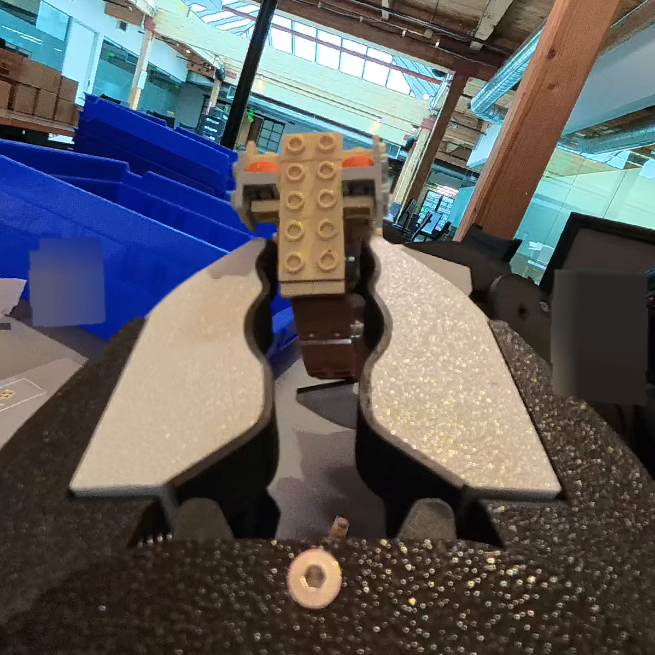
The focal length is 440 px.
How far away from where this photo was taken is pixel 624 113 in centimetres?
372.0

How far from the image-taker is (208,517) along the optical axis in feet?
0.200

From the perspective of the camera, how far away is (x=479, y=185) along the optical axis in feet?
5.582

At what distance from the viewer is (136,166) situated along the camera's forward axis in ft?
2.153

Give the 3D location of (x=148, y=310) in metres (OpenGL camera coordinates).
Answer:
(-0.126, 0.015, -0.307)

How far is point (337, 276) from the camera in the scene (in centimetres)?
10.6

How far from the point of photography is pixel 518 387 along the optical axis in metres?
0.080

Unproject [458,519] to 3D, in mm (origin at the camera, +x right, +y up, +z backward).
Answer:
(19, -27, -67)

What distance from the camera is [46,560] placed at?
0.188ft

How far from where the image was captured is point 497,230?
64.91 inches

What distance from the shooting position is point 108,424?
72mm

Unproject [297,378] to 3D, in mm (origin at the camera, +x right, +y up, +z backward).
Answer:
(-26, -40, -385)

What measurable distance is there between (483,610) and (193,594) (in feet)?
0.102
